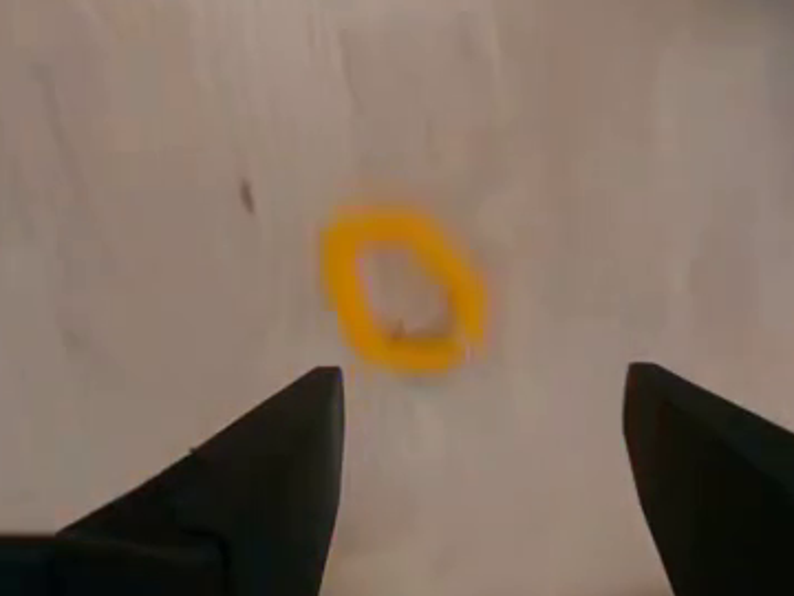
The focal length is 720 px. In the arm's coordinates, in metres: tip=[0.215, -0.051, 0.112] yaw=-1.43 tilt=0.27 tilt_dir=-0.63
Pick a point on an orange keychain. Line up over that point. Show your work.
Orange keychain: pixel (402, 290)
Spot straight below the gripper: (377, 270)
Gap right in the picture ≈ 0.008 m
Gap up in the picture ≈ -0.007 m
Picture right, in the arm's axes = (cos(yaw), sin(yaw)) = (cos(-1.43), sin(-1.43)) = (0.140, -0.990)
Picture up, in the arm's axes = (-sin(yaw), cos(yaw)) = (0.990, 0.140)
Move = gap right × picture right + gap up × picture up = 0.008 × (0.140, -0.990) + (-0.007) × (0.990, 0.140) = (-0.006, -0.009) m
Target = tip + move = (0.215, -0.051) + (-0.006, -0.009) = (0.209, -0.060) m
Length of the move = √((-0.006)² + (-0.009)²) = 0.011 m
Already lined up (within 0.02 m)? 0.011 < 0.02, so yes
